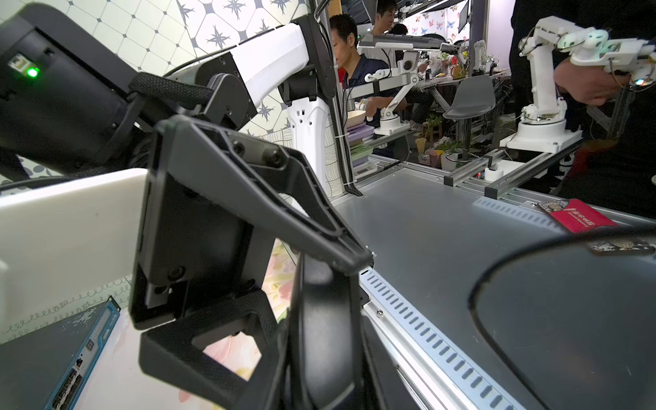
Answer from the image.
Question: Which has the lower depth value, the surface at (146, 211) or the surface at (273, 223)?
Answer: the surface at (273, 223)

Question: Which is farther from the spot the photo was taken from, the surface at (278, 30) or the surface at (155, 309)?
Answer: the surface at (278, 30)

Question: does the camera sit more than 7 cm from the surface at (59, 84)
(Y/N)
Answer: Y

